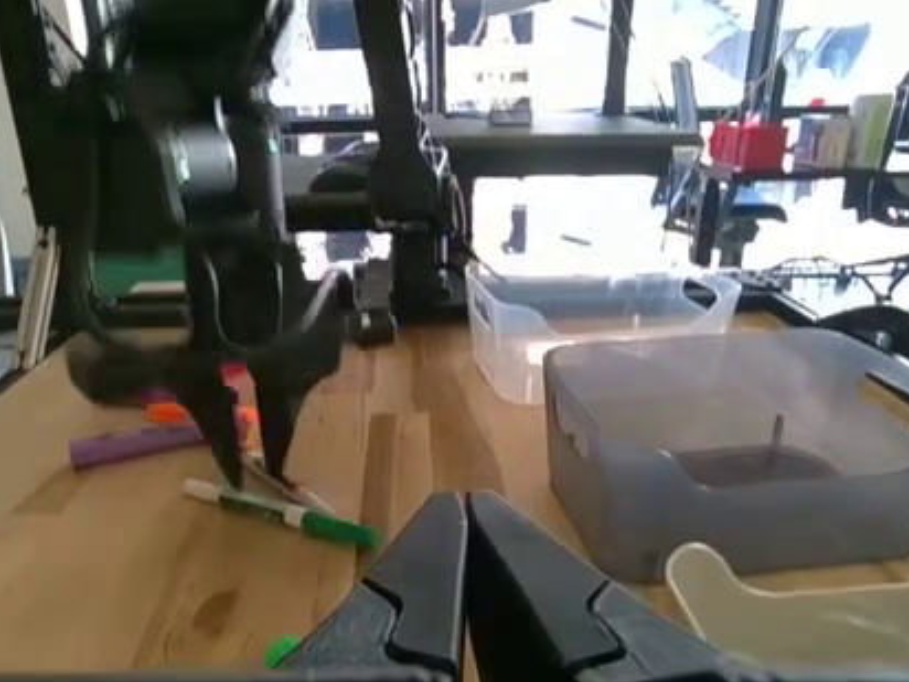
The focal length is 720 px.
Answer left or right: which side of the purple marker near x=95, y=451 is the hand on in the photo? right
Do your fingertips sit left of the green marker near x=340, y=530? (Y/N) N
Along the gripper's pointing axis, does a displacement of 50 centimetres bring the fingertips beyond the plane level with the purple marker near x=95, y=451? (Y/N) Y
